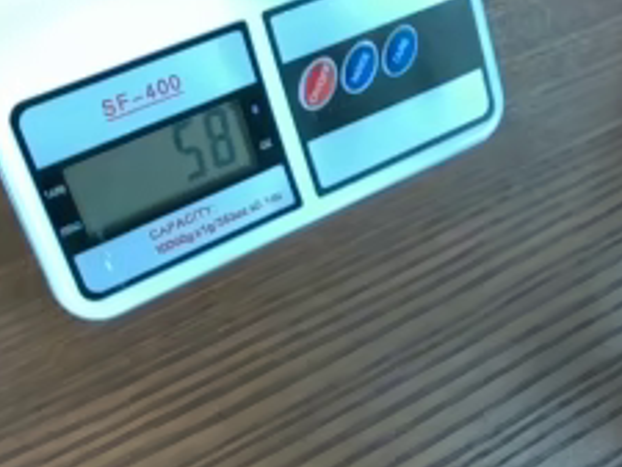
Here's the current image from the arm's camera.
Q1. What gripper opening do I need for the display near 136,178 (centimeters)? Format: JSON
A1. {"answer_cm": 2.0}

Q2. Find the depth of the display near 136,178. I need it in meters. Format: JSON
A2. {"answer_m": 0.237}

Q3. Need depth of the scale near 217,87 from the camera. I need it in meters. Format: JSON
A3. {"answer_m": 0.243}

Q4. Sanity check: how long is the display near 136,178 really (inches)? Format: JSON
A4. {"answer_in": 1.9}

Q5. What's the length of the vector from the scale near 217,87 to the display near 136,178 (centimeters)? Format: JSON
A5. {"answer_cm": 3.3}

